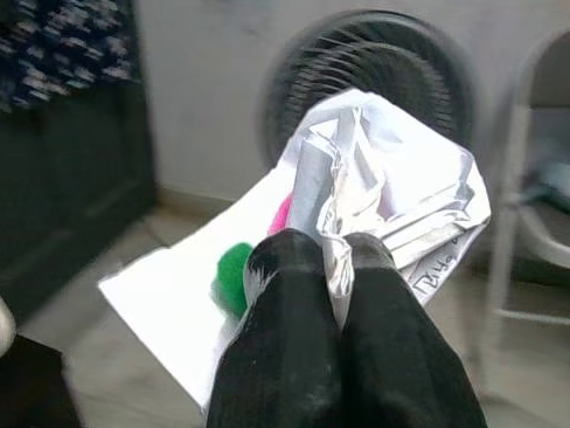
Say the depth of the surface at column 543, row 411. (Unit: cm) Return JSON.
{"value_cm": 94.5}
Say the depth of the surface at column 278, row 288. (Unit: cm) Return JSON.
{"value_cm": 6.9}
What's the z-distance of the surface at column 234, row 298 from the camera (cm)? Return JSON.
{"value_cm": 11.4}
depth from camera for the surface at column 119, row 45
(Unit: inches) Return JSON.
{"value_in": 44.3}
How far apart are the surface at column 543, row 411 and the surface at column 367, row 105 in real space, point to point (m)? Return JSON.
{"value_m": 1.046}
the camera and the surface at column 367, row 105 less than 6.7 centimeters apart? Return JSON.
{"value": false}
